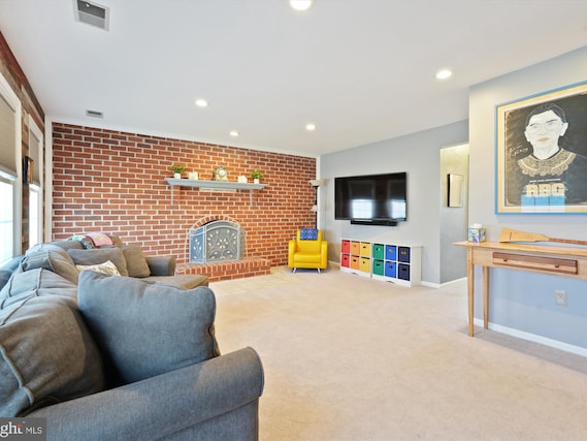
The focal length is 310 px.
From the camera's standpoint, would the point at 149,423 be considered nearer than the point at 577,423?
Yes

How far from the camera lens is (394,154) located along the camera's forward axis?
5119 millimetres

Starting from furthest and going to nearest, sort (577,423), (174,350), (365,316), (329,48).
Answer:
(365,316) > (329,48) > (577,423) > (174,350)

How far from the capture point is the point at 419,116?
3.92 m

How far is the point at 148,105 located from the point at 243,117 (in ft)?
3.71

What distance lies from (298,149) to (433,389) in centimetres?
494

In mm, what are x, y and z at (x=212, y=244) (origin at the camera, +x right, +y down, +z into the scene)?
(-1399, 407, 5373)

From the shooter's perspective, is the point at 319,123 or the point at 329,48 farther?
the point at 319,123

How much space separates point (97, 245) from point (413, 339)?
10.6 feet

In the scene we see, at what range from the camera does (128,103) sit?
3655 mm

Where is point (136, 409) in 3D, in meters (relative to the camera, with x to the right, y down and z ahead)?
(-0.43, 0.52, 0.86)

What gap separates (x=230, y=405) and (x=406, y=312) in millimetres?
2872

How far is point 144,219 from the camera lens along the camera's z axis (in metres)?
4.89

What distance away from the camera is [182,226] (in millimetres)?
5171

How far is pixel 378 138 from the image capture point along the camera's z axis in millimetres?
5215

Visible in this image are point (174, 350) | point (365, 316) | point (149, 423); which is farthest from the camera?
point (365, 316)

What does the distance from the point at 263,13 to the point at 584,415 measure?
303 centimetres

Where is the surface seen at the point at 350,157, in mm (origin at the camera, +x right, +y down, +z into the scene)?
(1123, -1239, 6002)

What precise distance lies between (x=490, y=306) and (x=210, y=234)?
4.17 metres

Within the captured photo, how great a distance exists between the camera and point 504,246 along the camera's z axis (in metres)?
2.54

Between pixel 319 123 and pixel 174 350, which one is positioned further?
pixel 319 123

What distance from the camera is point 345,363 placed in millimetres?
2288

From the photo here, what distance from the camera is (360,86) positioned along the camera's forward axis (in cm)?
303
